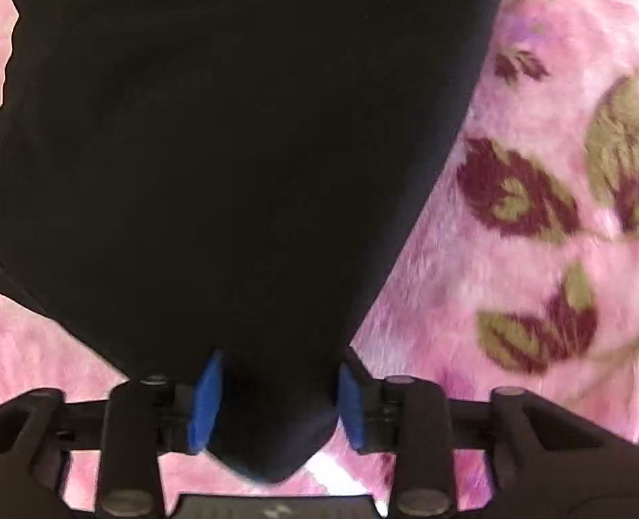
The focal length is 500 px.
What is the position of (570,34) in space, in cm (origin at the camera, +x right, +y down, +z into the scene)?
(13.2, -11.3, 21.7)

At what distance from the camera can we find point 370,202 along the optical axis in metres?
0.176

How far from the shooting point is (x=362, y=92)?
18.2 centimetres

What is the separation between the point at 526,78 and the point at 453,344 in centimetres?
13.1

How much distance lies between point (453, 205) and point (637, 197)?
0.295 feet

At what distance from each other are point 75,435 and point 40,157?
187mm

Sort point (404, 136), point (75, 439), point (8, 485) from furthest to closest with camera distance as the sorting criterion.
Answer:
point (404, 136), point (75, 439), point (8, 485)

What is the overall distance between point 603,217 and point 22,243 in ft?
0.892

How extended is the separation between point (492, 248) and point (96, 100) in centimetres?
19.8

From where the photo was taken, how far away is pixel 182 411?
0.321 feet

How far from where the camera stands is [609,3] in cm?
21.6

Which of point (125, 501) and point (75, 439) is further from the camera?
point (75, 439)

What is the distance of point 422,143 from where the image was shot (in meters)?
0.179

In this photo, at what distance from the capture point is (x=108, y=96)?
218 millimetres

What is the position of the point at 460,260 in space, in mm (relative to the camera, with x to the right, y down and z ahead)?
(60, 1, 210)

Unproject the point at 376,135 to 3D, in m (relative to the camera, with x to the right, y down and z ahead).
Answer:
(0.021, -0.045, 0.179)

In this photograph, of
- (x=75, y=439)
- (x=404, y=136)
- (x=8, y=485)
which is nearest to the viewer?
(x=8, y=485)

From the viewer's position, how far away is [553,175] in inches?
8.14

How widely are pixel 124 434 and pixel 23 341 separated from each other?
0.238 metres

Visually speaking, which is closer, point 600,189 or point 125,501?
point 125,501

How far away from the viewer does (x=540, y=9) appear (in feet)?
0.733

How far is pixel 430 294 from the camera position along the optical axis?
0.688 ft

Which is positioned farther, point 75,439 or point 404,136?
point 404,136
